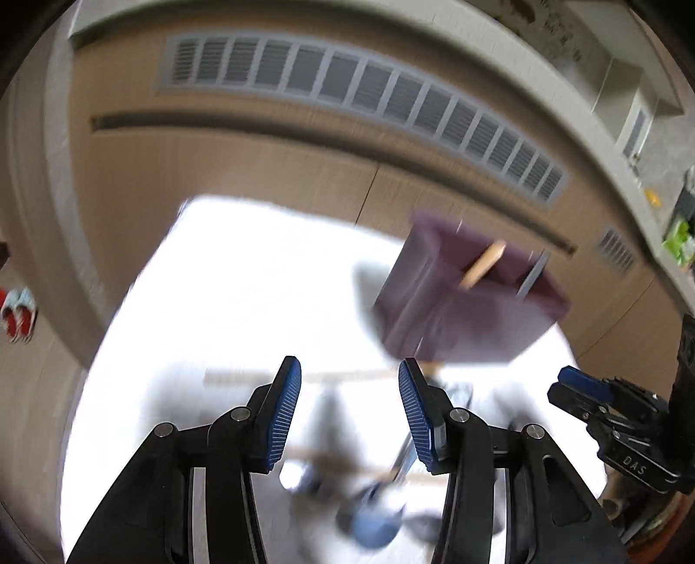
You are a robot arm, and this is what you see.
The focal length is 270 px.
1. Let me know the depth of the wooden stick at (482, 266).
8.9 inches
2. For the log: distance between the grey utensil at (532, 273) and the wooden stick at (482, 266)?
3.5 inches
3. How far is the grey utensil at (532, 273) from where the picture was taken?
9.9 inches
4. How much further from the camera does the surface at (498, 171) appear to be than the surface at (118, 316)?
5.3 inches
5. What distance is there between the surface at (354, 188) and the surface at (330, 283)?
5.4 inches
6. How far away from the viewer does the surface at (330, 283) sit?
10.6 inches
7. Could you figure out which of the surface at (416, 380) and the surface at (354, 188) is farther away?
The surface at (354, 188)
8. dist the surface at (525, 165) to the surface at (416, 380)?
14.3 inches
